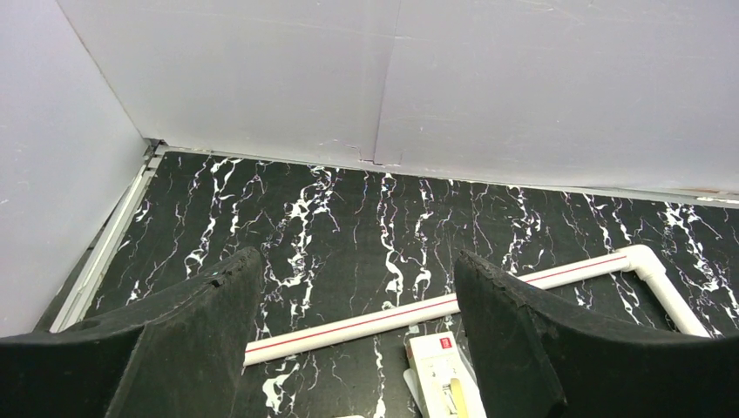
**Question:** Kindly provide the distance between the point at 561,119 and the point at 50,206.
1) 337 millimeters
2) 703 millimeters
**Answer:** 2

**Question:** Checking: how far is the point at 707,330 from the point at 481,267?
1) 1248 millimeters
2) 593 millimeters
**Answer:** 2

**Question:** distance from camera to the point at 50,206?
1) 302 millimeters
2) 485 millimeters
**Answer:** 2

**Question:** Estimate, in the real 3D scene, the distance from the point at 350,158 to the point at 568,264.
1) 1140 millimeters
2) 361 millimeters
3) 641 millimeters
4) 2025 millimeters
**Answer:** 2

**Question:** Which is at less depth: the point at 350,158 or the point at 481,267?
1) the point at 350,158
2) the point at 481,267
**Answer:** 2

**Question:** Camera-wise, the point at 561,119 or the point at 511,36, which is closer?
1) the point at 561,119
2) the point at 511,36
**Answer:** 2

